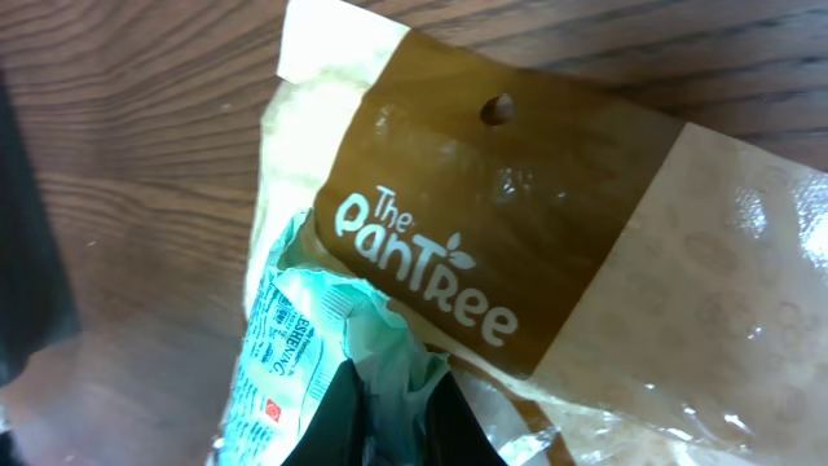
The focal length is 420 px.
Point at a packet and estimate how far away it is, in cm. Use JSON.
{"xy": [588, 241], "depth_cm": 8.0}
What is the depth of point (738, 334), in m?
0.072
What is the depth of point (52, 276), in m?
0.287
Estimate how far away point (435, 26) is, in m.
0.108
